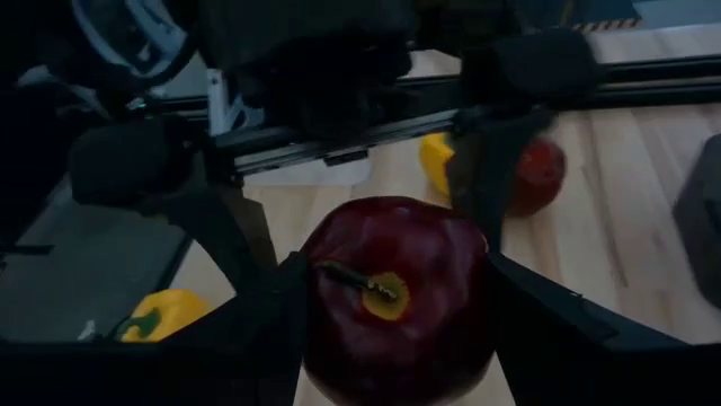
Question: Left of the end effector or right of it, where's the red fruit at pixel [539, 175]?
Answer: right

Question: Please report the distance between the fingertips and the dark maroon fruit at pixel [393, 299]. In cm, please. Leave out the unit.
Answer: 1.8

Question: What distance along the pointing axis separates the jaws from the red fruit at pixel [539, 175] in cm? Leave out the unit.
Answer: 22.9

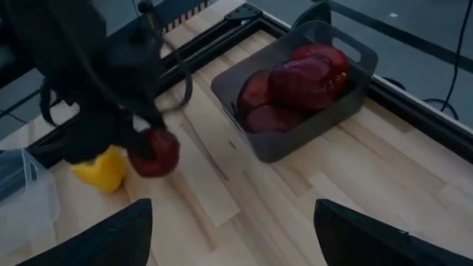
Question: Left of the end effector or right of it, where's the yellow pepper at pixel [101, 168]?
Answer: left

Question: What distance along the pointing axis separates the jaws from the yellow pepper at pixel [101, 168] in cm? Leave out the unit.
Answer: 30.3

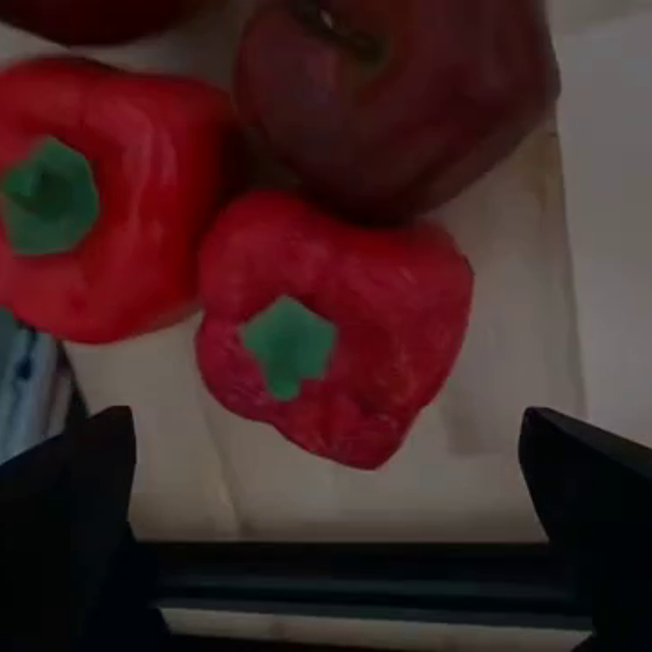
Question: What distance along the pointing axis separates the jaws from the maroon fruit at pixel [392, 91] in cm? Leave out the unit.
Answer: 1.6

